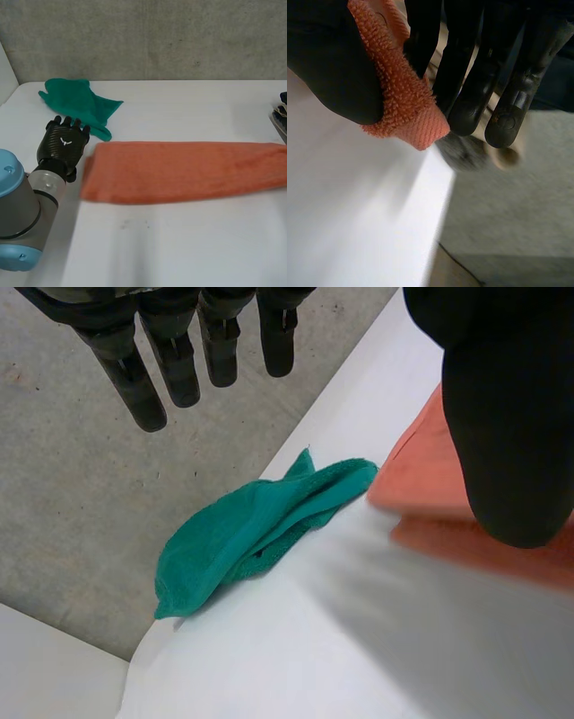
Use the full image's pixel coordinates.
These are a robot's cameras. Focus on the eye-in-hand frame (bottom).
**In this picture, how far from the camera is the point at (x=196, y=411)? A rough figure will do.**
63 cm

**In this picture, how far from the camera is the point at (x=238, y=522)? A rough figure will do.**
38 cm

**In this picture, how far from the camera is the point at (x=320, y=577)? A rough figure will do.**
29 cm

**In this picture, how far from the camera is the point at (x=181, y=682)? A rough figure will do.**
39 cm

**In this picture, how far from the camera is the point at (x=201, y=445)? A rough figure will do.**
65 cm

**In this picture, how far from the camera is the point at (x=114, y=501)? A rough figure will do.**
61 cm

